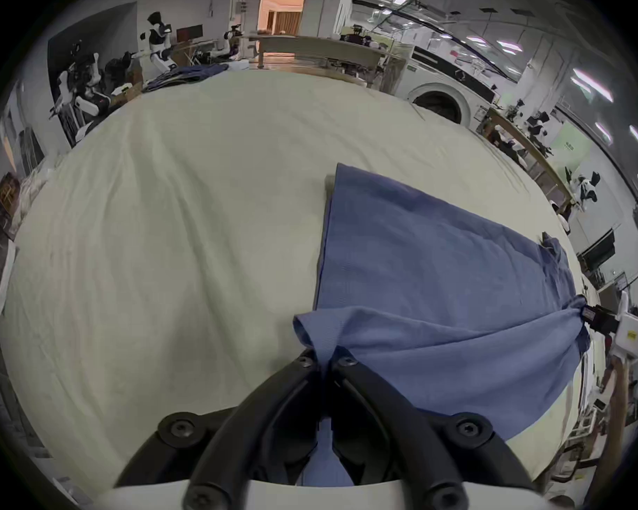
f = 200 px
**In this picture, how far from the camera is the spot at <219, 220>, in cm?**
Approximately 15.4 centimeters.

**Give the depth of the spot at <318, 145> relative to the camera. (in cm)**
23.5 centimeters, roughly.

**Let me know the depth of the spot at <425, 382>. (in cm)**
Roughly 12.6 centimeters.

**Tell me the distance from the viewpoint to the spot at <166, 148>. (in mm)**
About 193 millimeters from the camera.

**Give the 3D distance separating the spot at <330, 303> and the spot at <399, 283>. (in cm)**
My estimate is 6.6 centimeters.

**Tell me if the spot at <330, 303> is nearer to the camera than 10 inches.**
yep

